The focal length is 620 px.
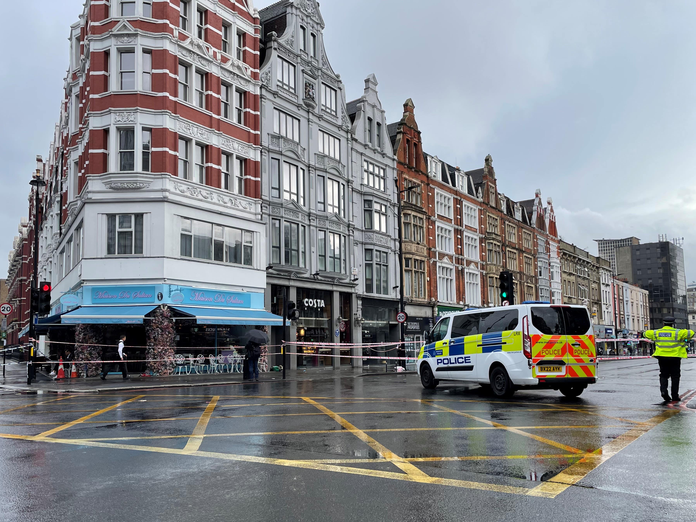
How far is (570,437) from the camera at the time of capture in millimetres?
8486

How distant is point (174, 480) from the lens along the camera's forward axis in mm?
6111

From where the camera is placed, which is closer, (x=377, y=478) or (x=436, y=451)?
(x=377, y=478)

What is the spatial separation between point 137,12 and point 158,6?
0.97 m

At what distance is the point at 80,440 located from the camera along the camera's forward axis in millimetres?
8653

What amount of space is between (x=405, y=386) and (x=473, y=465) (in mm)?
12188

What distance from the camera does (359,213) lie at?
39078 mm

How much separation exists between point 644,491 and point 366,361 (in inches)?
1260

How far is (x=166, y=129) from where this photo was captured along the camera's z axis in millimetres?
26288

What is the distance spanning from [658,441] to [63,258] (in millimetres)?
33616

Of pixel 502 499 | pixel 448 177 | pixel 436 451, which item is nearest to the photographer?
pixel 502 499

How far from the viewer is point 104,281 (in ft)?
83.1

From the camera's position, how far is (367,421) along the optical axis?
10256 millimetres

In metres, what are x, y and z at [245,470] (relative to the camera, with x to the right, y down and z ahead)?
(-1.09, 2.22, 6.56)

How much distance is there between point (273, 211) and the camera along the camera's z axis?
32.0 m

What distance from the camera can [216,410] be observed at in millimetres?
12328

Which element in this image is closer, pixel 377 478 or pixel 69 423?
pixel 377 478

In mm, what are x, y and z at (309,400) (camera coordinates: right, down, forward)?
(-896, 3232, 14378)

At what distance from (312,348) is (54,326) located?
42.5ft

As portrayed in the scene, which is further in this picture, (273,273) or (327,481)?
(273,273)

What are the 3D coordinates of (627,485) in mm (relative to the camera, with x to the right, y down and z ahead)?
(2600, 2089, 5799)

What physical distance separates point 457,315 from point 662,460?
9.31m

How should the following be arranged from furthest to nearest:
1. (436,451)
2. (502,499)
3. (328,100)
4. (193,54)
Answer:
(328,100) > (193,54) > (436,451) > (502,499)
